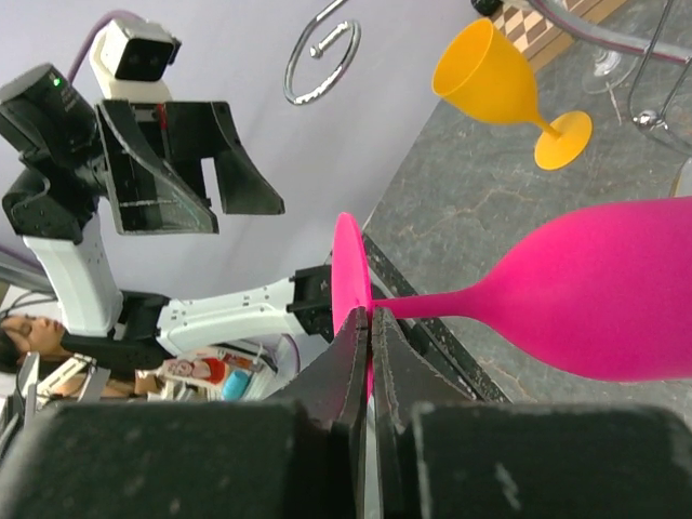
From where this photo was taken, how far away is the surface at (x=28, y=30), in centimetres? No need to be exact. about 68 cm
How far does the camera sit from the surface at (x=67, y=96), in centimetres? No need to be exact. about 40 cm
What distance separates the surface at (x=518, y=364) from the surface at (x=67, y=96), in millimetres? about 475 mm
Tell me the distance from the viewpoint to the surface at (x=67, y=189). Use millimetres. about 455 mm
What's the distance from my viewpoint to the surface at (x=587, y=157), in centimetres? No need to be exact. about 48 cm
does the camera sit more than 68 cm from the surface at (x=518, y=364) no
